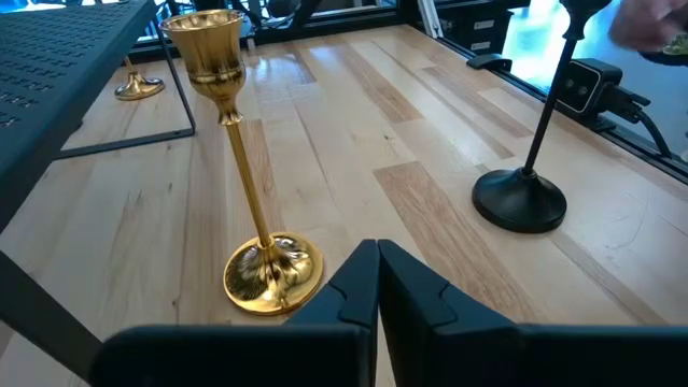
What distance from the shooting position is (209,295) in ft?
0.785

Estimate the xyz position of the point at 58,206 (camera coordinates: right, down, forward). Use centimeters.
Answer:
(-26.9, 1.3, 32.7)

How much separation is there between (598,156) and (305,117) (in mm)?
320

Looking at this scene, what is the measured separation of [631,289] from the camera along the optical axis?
0.730ft

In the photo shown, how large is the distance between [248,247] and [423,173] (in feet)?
0.574

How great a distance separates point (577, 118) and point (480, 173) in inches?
6.30

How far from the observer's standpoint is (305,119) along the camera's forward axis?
0.431 m

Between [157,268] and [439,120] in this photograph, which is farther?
[439,120]

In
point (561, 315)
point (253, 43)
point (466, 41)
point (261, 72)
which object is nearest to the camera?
point (561, 315)

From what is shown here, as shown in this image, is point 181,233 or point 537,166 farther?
point 537,166

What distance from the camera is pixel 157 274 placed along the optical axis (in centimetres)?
25.6

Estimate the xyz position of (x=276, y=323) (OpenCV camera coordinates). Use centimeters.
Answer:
(-4.3, 8.2, 21.9)

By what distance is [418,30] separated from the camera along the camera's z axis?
0.712 metres

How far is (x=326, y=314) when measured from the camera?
0.062 m

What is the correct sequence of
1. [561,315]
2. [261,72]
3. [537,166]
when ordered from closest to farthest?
[561,315], [537,166], [261,72]

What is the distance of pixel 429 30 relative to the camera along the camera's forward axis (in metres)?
0.680

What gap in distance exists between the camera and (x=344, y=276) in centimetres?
7.8

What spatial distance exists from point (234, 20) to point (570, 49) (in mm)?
184

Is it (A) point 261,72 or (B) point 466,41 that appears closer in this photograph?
(A) point 261,72

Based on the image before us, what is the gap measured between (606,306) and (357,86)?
0.394m

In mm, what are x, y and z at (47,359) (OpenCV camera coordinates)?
(-179, 101, 210)

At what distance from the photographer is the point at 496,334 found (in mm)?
36

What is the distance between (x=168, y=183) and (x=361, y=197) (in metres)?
0.193
